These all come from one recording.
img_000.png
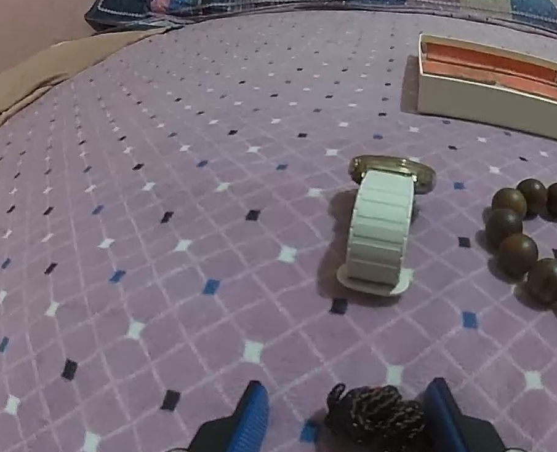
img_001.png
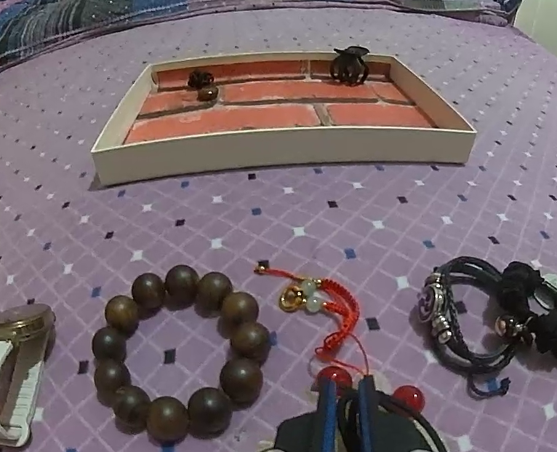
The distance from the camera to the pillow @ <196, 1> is 37.2 inches.
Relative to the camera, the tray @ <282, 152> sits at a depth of 11.9 inches.
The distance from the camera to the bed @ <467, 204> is 10.6 inches.
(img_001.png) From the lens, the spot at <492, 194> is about 11.1 inches away.
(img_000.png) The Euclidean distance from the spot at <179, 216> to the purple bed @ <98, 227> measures 2.1 inches.
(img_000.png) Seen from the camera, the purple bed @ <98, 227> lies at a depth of 8.2 inches.
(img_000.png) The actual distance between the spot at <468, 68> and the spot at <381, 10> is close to 27.1 inches.
